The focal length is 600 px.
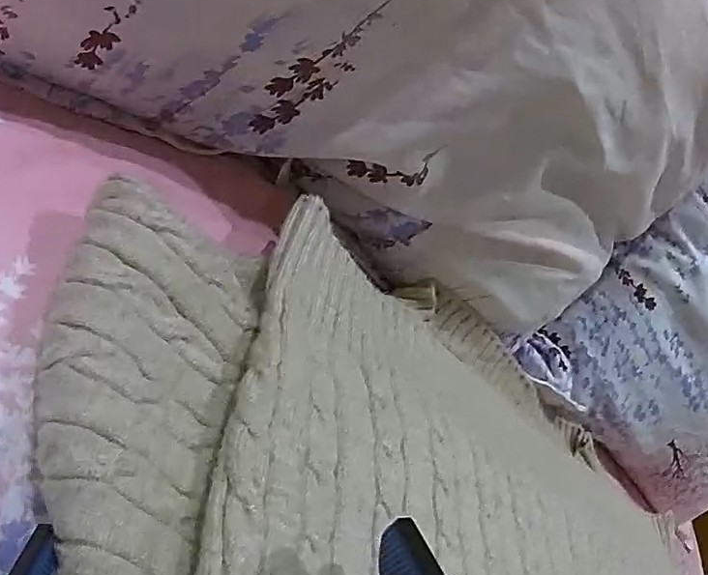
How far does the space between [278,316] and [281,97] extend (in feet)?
0.250

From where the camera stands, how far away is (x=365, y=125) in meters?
0.201

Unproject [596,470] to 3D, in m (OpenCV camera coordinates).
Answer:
(0.170, 0.115, 0.372)

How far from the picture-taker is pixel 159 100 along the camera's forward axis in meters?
0.186

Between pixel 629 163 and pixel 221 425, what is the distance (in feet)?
0.671

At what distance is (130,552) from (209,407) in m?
0.042

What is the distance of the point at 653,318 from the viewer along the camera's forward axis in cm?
35.8

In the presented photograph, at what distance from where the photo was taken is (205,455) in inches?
5.08

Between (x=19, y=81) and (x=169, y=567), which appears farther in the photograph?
(x=19, y=81)

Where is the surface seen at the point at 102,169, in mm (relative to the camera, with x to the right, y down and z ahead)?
(-80, -41, 181)

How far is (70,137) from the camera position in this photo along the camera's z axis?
0.584ft

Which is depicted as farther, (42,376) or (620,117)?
(620,117)

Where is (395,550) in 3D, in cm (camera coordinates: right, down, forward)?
(0.9, 5.0, 10.9)

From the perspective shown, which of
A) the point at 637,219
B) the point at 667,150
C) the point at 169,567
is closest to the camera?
the point at 169,567

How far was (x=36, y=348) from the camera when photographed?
0.429ft

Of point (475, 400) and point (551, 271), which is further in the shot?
point (551, 271)

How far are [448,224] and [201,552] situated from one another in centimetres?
16.5

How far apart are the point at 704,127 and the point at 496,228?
13.0cm

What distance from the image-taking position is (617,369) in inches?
14.37

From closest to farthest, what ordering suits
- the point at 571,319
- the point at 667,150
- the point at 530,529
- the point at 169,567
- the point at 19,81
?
the point at 169,567, the point at 19,81, the point at 530,529, the point at 667,150, the point at 571,319

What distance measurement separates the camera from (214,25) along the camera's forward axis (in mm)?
163

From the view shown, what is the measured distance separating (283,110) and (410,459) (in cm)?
12.1

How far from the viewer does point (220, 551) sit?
11.4cm
